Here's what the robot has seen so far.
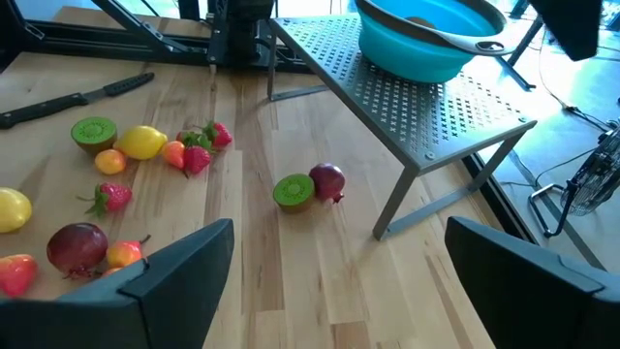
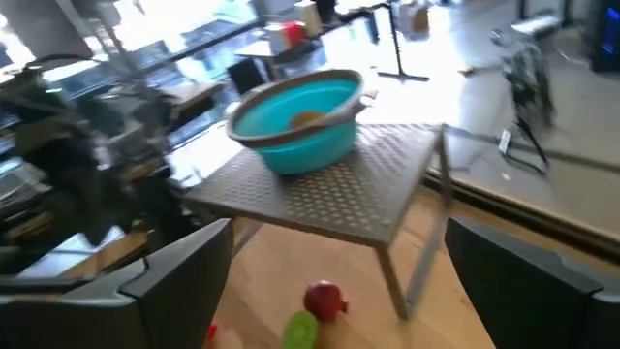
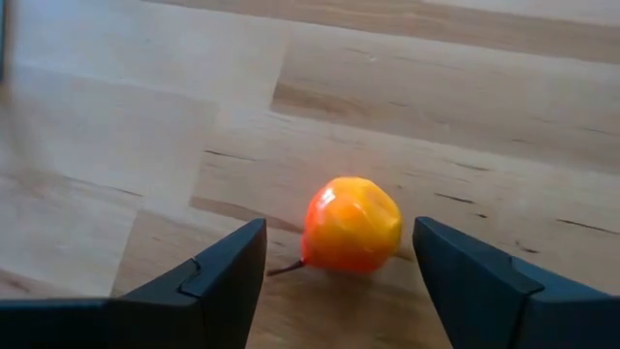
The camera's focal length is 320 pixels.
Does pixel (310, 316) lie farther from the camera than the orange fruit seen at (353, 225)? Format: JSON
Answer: {"answer": true}
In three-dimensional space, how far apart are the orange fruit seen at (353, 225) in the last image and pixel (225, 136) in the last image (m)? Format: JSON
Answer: {"answer_m": 0.071}
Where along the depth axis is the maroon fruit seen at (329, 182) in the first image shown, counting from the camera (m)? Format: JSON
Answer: {"answer_m": 0.394}
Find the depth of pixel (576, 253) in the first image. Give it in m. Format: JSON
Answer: {"answer_m": 1.490}
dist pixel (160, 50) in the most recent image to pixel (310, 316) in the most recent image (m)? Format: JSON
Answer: {"answer_m": 0.135}
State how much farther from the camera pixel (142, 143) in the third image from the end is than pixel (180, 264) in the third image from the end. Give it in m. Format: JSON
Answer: {"answer_m": 0.319}
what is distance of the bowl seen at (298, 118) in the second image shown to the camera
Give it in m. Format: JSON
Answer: {"answer_m": 0.437}
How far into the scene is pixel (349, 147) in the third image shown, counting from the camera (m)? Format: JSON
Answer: {"answer_m": 0.125}
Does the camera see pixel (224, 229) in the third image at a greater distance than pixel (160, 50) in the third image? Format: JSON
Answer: {"answer": false}
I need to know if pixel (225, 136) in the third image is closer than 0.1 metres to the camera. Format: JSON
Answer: {"answer": false}
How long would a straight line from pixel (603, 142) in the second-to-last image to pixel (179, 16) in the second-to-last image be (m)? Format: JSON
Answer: {"answer_m": 3.464}
